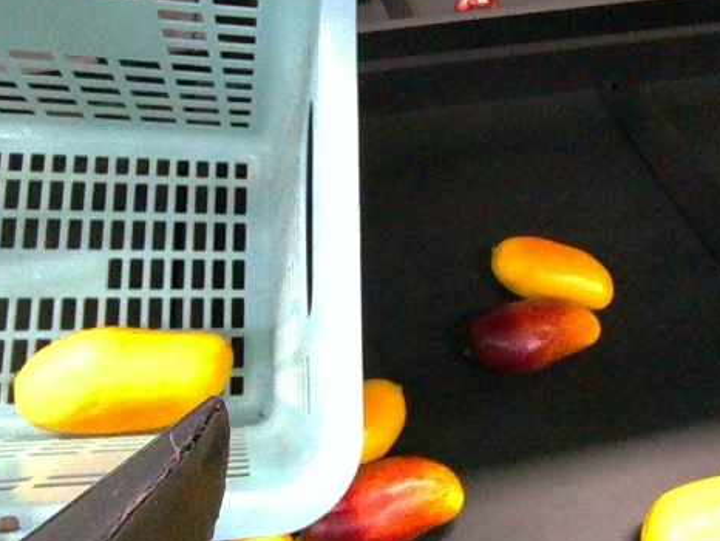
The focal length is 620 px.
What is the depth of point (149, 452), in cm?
8.3
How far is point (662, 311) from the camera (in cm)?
61.8
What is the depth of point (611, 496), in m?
0.486
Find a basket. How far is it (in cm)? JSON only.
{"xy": [146, 65], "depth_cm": 37.7}
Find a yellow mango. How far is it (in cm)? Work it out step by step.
Location: (105, 379)
Edge pixels: (123, 328), (123, 432)
Size in pixels = 432 − 328 = 104 px
Real size ≈ 6.3 cm
Depth = focal length × real size / size in pixels = 620 × 6.3 / 104 = 37.6 cm
